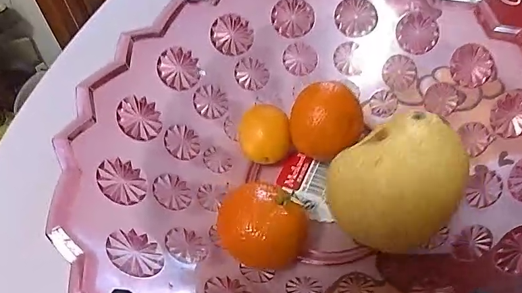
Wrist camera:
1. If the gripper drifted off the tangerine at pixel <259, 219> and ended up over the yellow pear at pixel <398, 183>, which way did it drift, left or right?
right
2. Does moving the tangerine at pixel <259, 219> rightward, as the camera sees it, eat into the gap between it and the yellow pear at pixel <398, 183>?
yes
